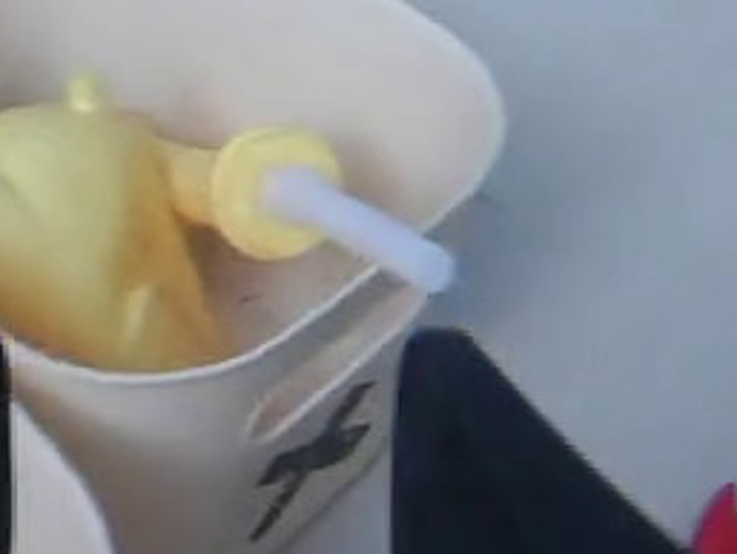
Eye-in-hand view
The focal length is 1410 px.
the surface at (718, 291) camera distance (cm)	58.3
nearer to lens (the surface at (18, 351) / the surface at (21, 331))	surface at (18, 351)
distance from camera to the surface at (411, 159) (cm)	45.2
measured depth of the surface at (164, 153) (cm)	48.0
the surface at (248, 543) distance from viewpoint (cm)	43.5
